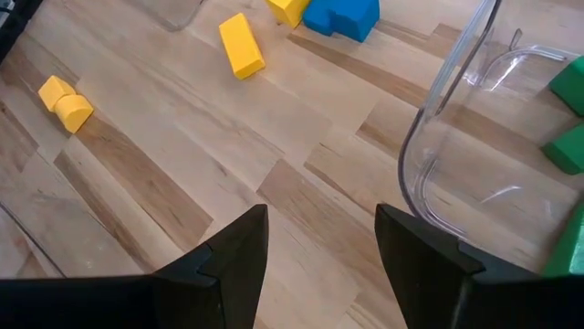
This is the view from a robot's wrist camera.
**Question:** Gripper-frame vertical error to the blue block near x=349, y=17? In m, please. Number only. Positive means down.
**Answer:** -0.083

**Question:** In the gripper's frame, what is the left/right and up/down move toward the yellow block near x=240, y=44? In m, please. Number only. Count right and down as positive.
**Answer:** [-0.067, -0.065]

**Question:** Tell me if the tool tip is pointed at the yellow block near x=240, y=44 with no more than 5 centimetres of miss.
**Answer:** no

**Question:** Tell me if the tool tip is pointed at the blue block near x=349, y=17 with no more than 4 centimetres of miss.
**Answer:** no

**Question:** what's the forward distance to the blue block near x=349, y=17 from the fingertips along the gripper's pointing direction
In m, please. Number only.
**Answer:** 0.168

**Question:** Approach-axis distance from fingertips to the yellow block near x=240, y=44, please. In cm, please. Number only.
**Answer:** 21.2

